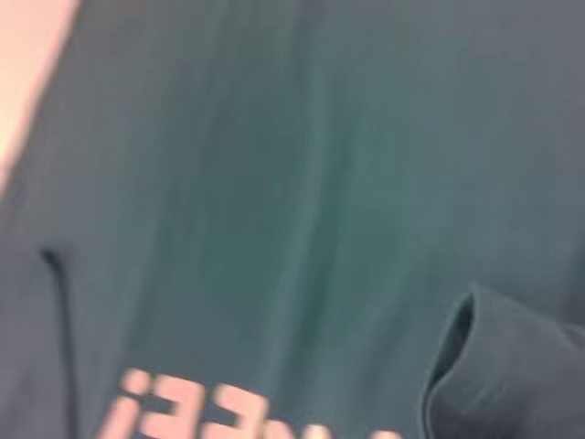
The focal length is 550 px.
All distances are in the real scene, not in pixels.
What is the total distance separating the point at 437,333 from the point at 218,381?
12.4 centimetres

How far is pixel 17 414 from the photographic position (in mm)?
353

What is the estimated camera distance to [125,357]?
1.122 ft

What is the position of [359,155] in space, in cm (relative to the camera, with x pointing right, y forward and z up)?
(3.8, 34.2, 4.1)

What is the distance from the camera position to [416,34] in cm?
36.9

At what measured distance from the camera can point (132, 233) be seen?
1.252ft

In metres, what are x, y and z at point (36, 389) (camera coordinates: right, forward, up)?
(-0.167, 0.356, -0.107)

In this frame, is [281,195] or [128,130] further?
[128,130]

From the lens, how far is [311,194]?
13.47 inches

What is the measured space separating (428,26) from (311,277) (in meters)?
0.19

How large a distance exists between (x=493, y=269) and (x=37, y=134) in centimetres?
37.7

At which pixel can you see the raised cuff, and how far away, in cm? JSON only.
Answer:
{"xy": [494, 375], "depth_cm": 23.4}

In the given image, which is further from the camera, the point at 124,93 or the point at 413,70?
the point at 124,93

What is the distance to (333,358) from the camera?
0.29m

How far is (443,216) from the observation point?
304 millimetres

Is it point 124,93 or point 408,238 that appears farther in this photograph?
point 124,93

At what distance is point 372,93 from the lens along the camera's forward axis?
36.0 centimetres

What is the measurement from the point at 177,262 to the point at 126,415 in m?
0.10
